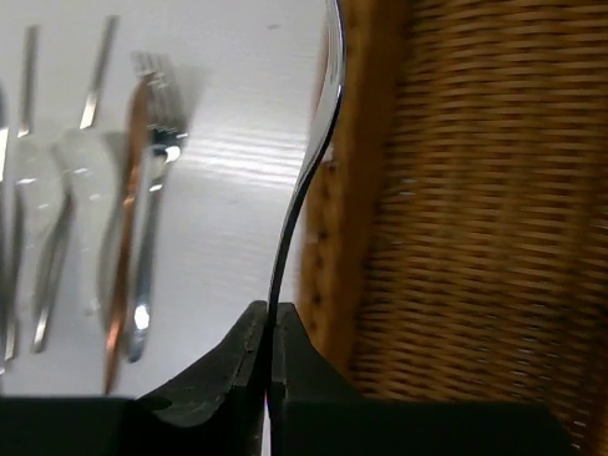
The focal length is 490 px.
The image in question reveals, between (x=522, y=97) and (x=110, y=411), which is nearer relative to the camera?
(x=110, y=411)

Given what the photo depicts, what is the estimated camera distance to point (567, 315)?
22.5cm

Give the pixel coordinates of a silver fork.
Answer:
(313, 161)

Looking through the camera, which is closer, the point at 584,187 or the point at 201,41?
the point at 584,187

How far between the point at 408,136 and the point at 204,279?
143 millimetres

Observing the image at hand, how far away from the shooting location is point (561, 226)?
22.4cm

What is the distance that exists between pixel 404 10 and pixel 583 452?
0.21 meters

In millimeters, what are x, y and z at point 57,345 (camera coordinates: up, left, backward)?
(-82, 172, -331)

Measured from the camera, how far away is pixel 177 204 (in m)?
0.29

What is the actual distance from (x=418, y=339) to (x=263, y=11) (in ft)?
0.63

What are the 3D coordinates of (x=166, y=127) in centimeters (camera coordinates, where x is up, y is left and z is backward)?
(6.0, 8.3, -29.3)

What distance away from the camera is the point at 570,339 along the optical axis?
225 millimetres

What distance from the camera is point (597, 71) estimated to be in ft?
0.71

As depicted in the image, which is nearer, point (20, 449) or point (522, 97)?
point (20, 449)

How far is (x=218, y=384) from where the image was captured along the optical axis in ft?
0.27

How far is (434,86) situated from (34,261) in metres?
0.28

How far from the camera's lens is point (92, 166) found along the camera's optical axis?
0.29 m

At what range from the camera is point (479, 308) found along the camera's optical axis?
23.7 cm
